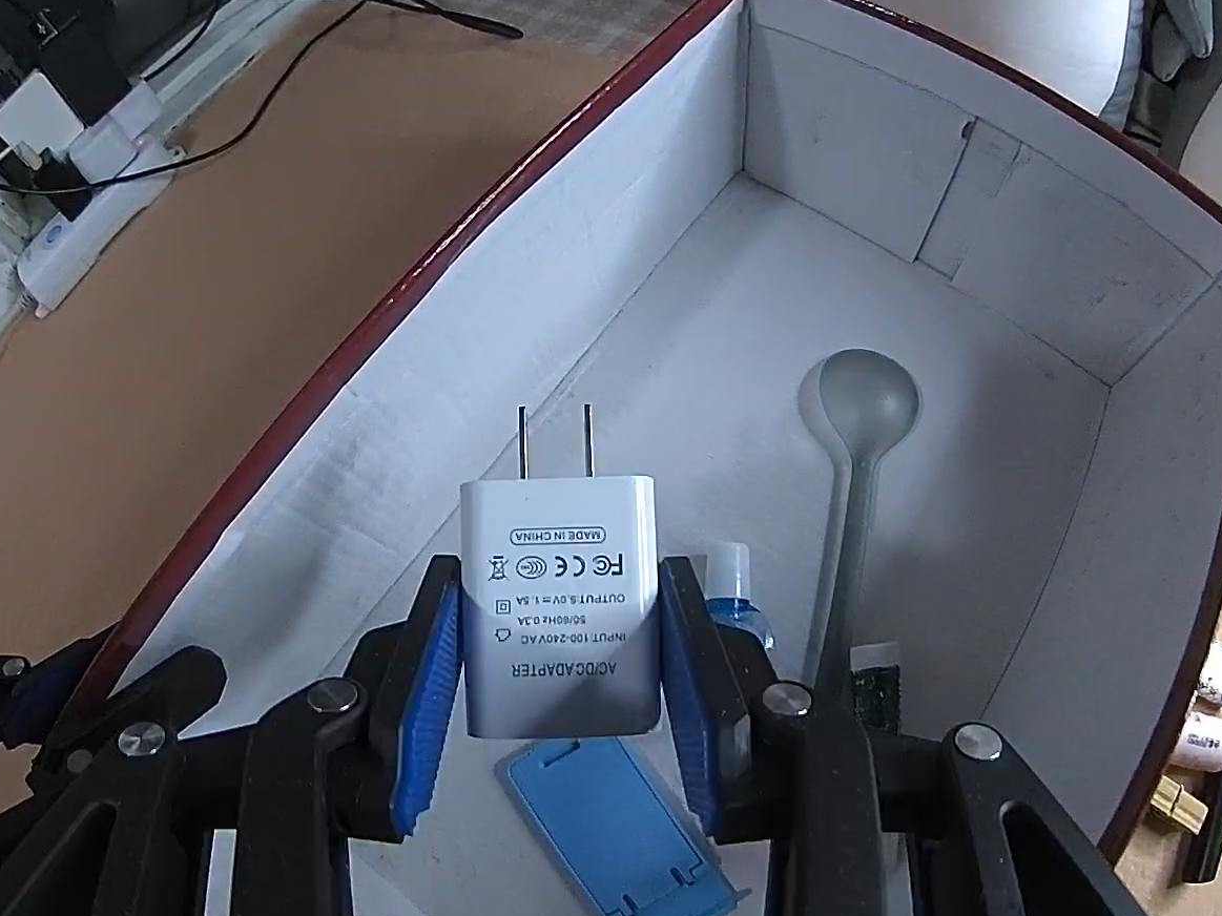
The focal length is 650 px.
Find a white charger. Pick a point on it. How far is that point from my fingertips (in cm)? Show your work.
Where the fingertips would meet: pixel (563, 586), depth ≈ 12.9 cm
White charger: pixel (557, 557), depth ≈ 10.8 cm
Forward = object depth - fingertip depth = 10.8 - 12.9 = -2.1 cm
Right of the fingertips ≈ -0.1 cm
Down from the fingertips ≈ -1.1 cm
Straight-line distance = √(forward² + right² + down²) = √((-2.1)² + (-0.1)² + (-1.1)²) = 2.4 cm
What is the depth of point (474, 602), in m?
0.107
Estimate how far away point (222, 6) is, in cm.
37.3
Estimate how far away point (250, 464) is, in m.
0.123
